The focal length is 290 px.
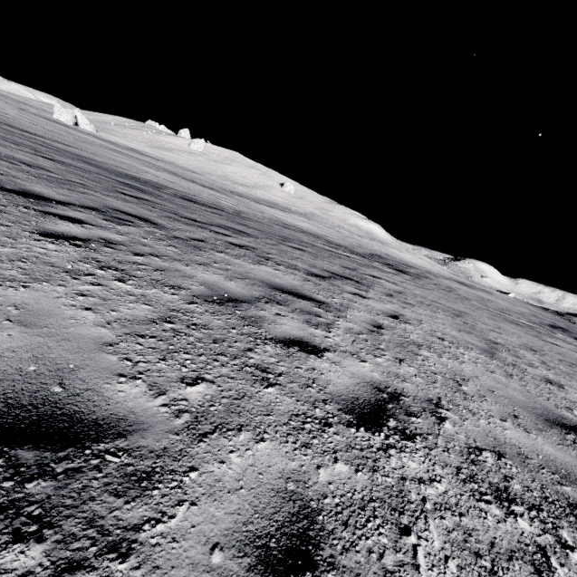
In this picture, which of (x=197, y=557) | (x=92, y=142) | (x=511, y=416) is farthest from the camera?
(x=92, y=142)

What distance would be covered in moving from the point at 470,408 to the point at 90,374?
3.65 meters

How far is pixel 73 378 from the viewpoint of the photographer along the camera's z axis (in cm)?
167

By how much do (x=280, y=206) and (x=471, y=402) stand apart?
5024 centimetres

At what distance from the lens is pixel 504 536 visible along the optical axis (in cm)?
173

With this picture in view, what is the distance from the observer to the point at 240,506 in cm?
133

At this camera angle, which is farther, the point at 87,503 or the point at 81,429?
the point at 81,429

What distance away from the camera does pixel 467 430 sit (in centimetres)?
276

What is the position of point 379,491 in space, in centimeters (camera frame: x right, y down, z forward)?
(54, 119, 171)

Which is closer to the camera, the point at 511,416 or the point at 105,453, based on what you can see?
the point at 105,453

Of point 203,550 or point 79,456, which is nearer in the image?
point 203,550

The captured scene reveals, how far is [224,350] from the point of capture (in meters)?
2.54

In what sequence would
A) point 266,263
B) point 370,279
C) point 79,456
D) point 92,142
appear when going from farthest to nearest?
1. point 92,142
2. point 370,279
3. point 266,263
4. point 79,456

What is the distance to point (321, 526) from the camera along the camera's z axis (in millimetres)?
1382

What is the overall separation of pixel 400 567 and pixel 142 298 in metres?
2.78

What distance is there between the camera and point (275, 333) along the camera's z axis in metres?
3.24

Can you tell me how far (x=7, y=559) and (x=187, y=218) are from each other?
27.6 feet

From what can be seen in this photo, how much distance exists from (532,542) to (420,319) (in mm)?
5549

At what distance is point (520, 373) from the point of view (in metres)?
5.53

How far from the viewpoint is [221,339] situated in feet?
8.86

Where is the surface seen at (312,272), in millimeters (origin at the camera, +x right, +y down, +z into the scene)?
(621, -434, 7658)

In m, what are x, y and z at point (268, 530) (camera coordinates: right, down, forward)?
(-0.09, 1.07, 1.28)

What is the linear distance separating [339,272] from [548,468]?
7.16 m
